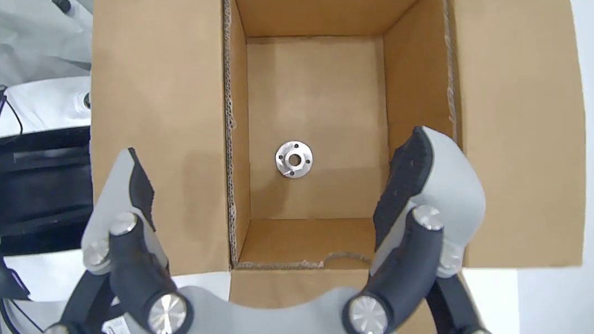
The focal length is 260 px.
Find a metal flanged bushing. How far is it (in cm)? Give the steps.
Position in the image: (293, 157)
Edges: (275, 159), (312, 159)
Span in pixels = 312 - 275 = 37 px
True span ≈ 5.7 cm
Depth = focal length · true span / span in pixels = 260 · 5.7 / 37 = 40.1 cm
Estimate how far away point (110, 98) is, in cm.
23.9
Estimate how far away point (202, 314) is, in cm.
5.7
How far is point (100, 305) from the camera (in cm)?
7.4
